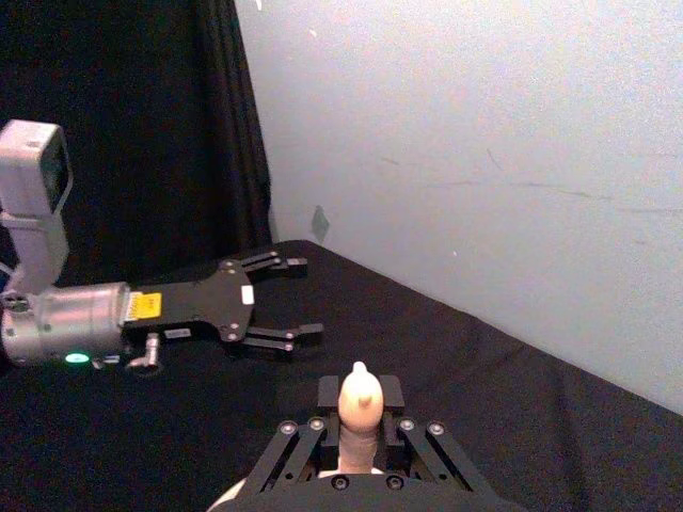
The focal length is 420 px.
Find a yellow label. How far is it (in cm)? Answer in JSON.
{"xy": [145, 306], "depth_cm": 32.3}
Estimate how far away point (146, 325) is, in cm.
30.9
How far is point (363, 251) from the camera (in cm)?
71.2
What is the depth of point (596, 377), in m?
0.41
